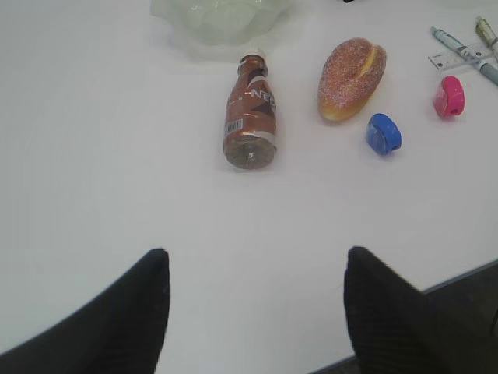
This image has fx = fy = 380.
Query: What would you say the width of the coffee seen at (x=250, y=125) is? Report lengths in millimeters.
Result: Approx. 54 millimetres.
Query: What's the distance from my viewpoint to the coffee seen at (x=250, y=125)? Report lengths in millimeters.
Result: Approx. 390 millimetres.
